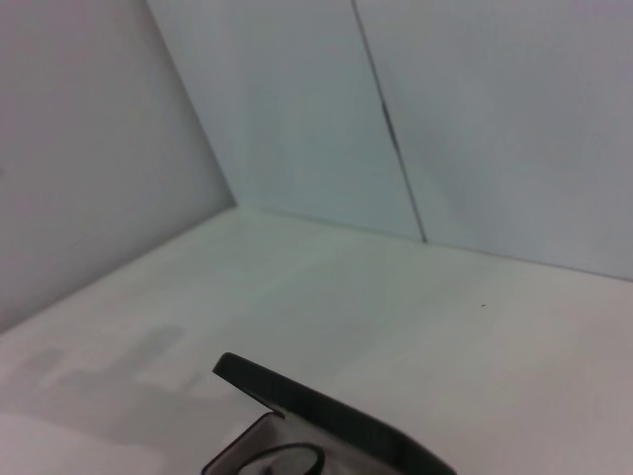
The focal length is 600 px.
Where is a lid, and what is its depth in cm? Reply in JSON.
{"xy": [383, 442], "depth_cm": 30.0}
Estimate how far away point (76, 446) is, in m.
0.501
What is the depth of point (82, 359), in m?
0.638
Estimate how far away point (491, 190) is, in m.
0.536
